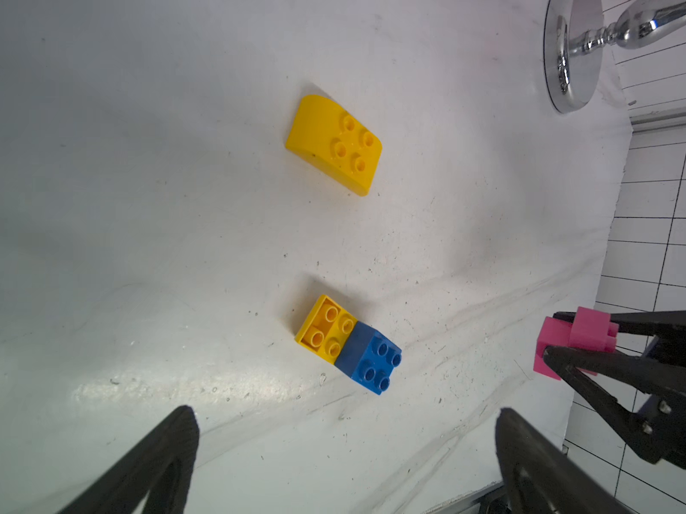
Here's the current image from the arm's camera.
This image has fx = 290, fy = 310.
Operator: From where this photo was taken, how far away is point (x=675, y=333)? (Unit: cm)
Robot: Roughly 19.0 centimeters.
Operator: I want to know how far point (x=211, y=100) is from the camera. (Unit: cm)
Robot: Roughly 14.3 centimeters.
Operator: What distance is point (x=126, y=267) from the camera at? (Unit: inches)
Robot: Roughly 5.2 inches.
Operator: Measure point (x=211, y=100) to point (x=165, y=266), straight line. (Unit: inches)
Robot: Roughly 3.1 inches.
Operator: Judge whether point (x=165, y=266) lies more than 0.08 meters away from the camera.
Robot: Yes.
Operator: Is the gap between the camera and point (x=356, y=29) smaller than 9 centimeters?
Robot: No.
